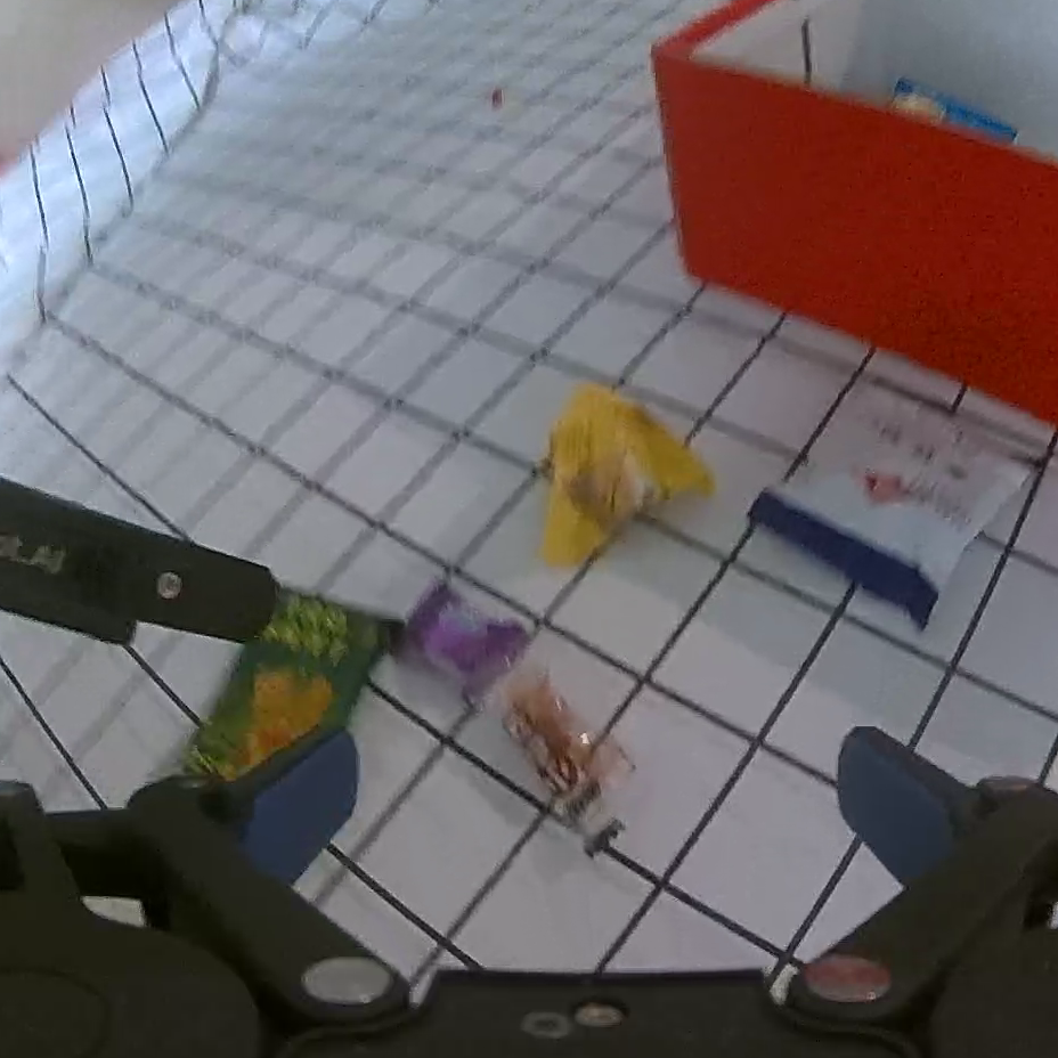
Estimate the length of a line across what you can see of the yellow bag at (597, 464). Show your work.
Physical size ≈ 4.1 cm
Opposite edges: (564, 405), (629, 521)
Apparent size = √((629 − 564)² + (521 − 405)²) = 133 px
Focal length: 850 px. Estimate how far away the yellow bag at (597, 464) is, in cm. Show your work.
Depth = focal length × physical size ÷ apparent size = 850 × 4.1 ÷ 133 = 26.2 cm
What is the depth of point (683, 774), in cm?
22.9
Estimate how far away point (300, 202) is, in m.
0.453
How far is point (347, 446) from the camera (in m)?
0.325
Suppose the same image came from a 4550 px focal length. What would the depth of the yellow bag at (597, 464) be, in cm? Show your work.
Depth = focal length × physical size ÷ apparent size = 4550 × 4.1 ÷ 133 = 140.3 cm
